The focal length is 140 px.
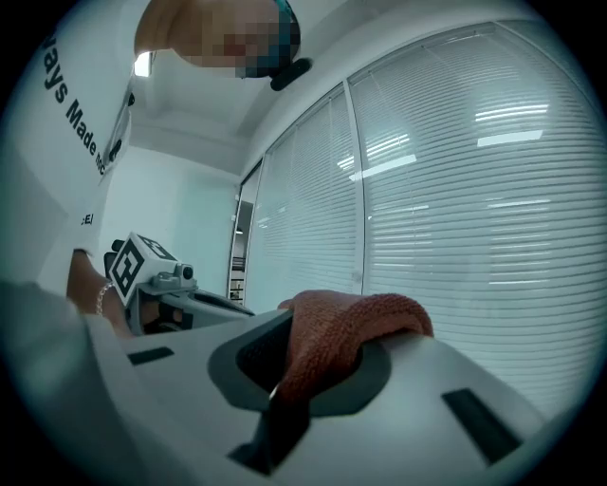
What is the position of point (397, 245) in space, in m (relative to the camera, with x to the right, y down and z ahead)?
(0.293, 0.013, 0.401)

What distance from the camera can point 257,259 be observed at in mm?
1148

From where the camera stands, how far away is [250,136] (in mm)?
2142

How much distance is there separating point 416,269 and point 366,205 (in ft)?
0.905

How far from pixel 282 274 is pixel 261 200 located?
74.0cm

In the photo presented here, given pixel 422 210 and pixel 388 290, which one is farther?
pixel 388 290

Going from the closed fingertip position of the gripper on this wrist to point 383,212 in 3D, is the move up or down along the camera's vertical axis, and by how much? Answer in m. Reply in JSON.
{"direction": "up", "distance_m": 0.153}

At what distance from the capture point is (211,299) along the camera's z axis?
17.6 centimetres

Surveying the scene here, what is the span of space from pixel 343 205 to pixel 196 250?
200.1 centimetres

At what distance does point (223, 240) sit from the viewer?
1.921 metres

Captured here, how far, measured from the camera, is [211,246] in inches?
71.40

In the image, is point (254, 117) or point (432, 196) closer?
point (432, 196)

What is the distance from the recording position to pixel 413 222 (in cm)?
37.1

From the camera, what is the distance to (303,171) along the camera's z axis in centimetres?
84.3

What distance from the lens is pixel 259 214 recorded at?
1235 mm

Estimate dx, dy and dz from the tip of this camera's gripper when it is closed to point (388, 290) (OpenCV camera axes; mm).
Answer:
(273, 104, 295)

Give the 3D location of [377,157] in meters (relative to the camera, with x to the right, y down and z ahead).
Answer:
(0.286, -0.327, 0.474)

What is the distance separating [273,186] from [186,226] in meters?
1.450

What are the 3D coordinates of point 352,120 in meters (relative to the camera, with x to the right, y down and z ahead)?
(0.236, -0.595, 0.559)

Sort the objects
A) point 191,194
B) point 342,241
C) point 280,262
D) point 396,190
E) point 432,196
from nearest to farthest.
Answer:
point 432,196 < point 396,190 < point 342,241 < point 280,262 < point 191,194

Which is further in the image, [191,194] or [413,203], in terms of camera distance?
[191,194]

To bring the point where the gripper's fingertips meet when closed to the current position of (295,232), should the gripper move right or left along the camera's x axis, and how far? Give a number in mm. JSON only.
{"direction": "left", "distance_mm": 43}

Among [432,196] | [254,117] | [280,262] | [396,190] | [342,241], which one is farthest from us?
[254,117]

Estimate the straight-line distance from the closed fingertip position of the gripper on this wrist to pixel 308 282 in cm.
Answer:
59.6

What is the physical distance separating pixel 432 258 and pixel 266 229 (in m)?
1.025

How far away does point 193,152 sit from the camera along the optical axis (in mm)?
1610

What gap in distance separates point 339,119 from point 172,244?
2236 mm
